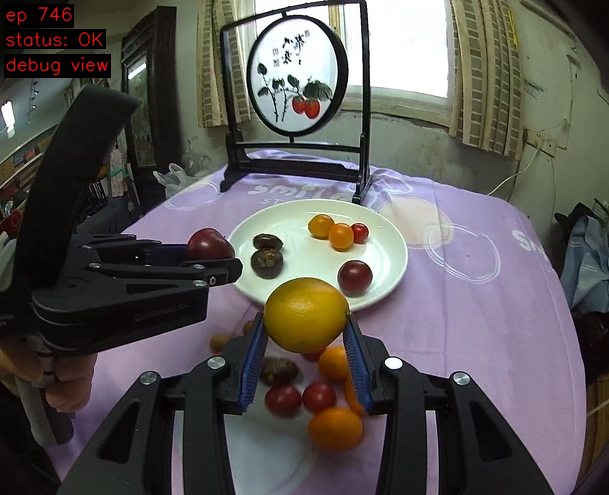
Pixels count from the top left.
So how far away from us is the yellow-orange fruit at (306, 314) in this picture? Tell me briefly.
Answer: Roughly 4 inches.
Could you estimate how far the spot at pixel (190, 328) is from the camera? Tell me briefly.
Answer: 10 inches or so.
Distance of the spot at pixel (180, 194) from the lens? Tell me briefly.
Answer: I'd say 21 inches.
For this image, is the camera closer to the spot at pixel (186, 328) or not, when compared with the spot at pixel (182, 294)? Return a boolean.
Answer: False
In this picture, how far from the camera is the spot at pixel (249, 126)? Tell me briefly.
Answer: Estimated at 45 inches.
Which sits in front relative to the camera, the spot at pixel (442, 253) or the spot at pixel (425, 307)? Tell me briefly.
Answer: That would be the spot at pixel (425, 307).
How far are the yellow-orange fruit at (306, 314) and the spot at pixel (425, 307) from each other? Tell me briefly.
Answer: About 9 inches apart.
